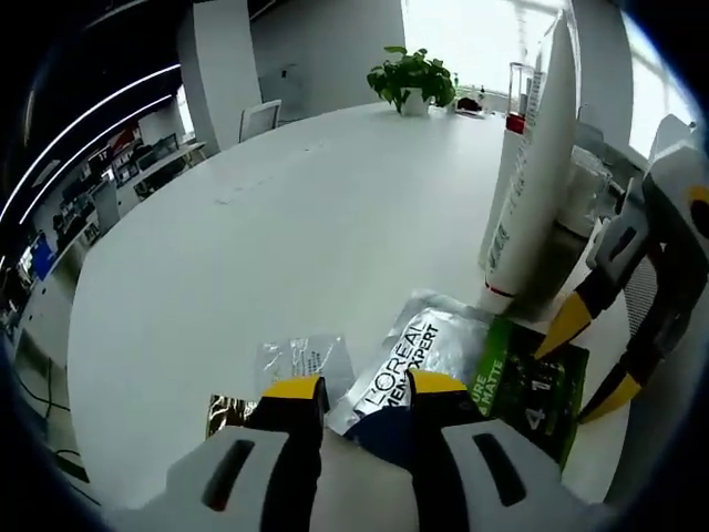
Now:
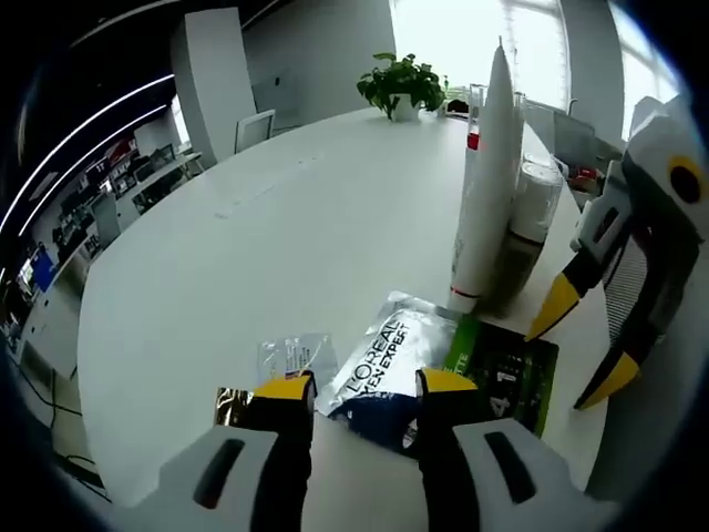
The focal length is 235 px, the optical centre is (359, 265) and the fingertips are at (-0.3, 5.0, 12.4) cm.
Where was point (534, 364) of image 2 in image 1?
[566, 370]
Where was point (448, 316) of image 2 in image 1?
[479, 317]
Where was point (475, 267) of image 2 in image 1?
[516, 263]
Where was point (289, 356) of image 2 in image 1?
[296, 362]
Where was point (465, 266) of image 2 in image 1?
[507, 261]
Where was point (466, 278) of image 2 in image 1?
[506, 275]
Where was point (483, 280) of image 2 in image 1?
[522, 278]
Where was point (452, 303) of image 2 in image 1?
[484, 302]
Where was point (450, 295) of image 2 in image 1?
[482, 293]
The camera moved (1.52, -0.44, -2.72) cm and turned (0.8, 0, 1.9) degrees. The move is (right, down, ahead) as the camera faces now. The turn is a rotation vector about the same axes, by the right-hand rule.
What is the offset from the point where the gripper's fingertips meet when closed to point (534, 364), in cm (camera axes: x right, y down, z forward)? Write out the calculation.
Same point in image 1: (566, 370)
Lens distortion: too large to triangulate
Estimated depth: about 13.0 cm
Right of the camera: about 13.4 cm
Down from the camera: about 7.6 cm
Offset = (right, down, depth) - fingertips = (13.4, 7.6, 13.0) - (-0.3, 5.0, 12.4) = (13.7, 2.6, 0.6) cm
Between the fingers? no
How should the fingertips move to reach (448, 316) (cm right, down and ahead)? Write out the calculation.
Same point in image 1: (479, 317)
Lens distortion: too large to triangulate
Estimated depth: about 17.6 cm
Right of the camera: about 7.1 cm
Down from the camera: about 4.1 cm
Offset = (right, down, depth) - fingertips = (7.1, 4.1, 17.6) - (-0.3, 5.0, 12.4) = (7.4, -0.9, 5.2) cm
Between the fingers? no
